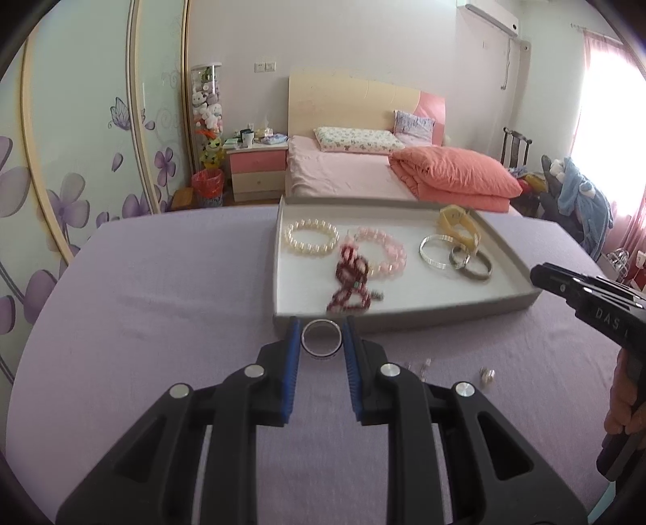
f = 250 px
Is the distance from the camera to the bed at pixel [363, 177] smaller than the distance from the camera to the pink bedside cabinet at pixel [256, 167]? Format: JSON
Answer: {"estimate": true}
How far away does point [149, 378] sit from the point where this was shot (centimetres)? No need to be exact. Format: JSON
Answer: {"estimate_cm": 16}
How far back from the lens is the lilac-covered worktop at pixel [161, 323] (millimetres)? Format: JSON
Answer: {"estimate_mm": 204}
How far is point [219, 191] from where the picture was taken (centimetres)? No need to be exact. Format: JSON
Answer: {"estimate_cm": 173}
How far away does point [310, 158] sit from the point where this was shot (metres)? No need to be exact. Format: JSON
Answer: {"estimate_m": 1.50}
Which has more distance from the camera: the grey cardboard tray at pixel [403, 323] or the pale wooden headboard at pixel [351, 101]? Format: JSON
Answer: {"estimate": "pale wooden headboard"}
